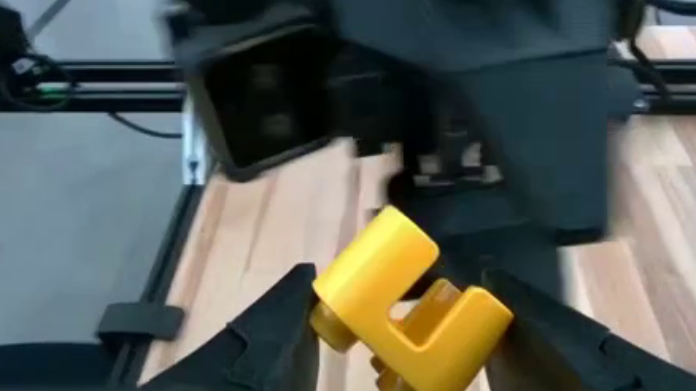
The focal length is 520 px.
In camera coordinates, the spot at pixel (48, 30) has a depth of two hundred thirty-eight centimetres.
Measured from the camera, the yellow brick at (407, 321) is nine centimetres away.
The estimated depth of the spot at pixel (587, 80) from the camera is nine centimetres.
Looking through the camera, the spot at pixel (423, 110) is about sixteen centimetres away.
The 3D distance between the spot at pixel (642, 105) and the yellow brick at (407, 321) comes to fifty-one centimetres.
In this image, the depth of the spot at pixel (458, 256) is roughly fourteen centimetres.
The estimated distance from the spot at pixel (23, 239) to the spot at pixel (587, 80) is one hundred eighty-one centimetres.
